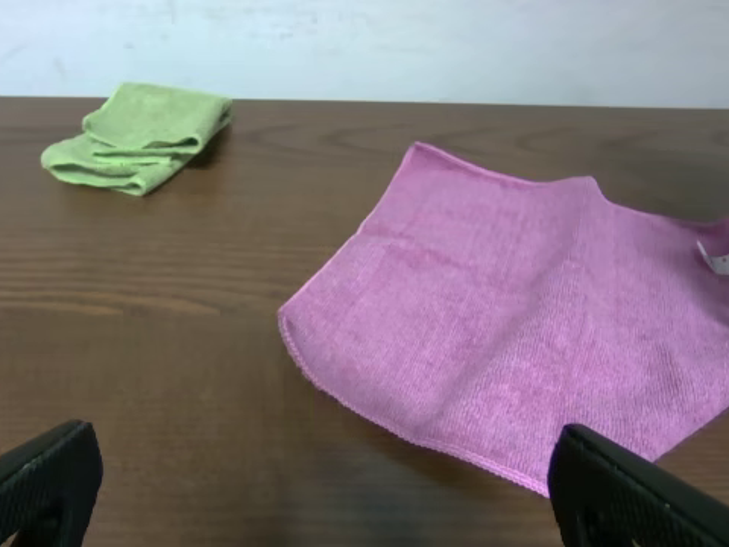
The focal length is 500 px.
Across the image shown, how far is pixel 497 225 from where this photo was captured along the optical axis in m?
0.427

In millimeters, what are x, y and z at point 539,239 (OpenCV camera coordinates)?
(142, -28, 417)

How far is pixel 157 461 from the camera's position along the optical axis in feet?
0.781

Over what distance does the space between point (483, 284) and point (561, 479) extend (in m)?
0.277

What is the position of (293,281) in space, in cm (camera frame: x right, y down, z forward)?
(-5.1, 0.6, 34.8)

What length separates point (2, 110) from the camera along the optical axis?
50.3 centimetres

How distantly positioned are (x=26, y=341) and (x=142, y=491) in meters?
0.131

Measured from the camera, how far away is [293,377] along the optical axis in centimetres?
28.7

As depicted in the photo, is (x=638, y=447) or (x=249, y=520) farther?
(x=638, y=447)

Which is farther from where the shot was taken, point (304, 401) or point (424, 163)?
point (424, 163)

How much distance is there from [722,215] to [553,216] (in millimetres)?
164

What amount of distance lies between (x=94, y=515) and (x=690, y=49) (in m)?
0.780

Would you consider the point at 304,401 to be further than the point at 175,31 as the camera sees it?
No

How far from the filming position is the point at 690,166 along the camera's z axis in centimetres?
54.8

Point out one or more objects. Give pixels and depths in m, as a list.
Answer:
- cloth [545, 325]: 0.341 m

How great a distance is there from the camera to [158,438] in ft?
0.810

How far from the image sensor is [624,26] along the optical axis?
0.612m

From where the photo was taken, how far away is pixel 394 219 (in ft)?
1.369
